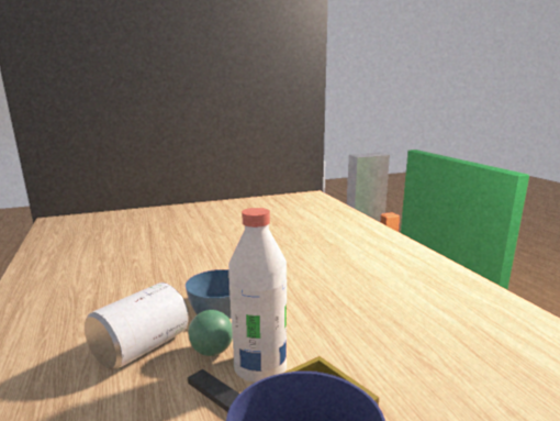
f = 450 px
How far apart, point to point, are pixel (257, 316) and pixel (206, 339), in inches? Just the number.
3
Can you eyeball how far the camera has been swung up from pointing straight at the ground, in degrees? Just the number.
74
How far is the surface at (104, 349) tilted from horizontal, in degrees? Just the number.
90
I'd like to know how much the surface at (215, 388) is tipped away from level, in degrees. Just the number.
1
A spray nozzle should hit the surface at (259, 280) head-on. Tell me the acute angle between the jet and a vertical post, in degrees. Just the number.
90
